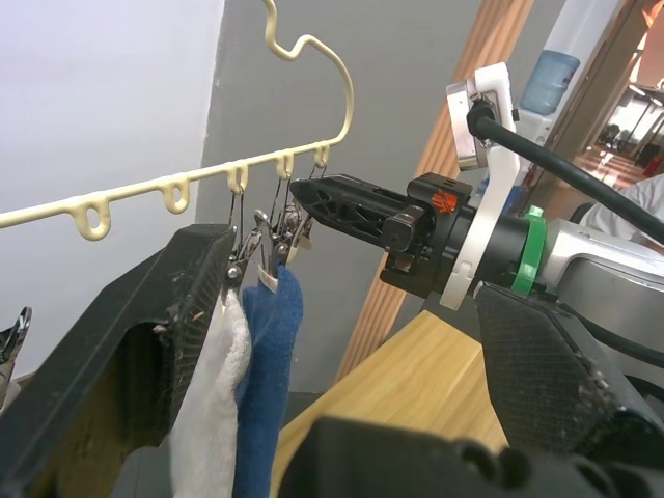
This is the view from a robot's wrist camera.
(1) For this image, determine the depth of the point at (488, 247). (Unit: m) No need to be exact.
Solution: 0.21 m
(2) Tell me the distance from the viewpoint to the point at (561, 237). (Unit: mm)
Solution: 201 mm
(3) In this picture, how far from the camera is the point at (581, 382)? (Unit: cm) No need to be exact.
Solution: 7 cm
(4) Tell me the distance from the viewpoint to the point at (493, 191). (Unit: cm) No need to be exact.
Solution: 20 cm
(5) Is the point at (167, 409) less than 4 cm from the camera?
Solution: no
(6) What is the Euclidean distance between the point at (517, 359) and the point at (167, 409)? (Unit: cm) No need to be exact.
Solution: 7 cm
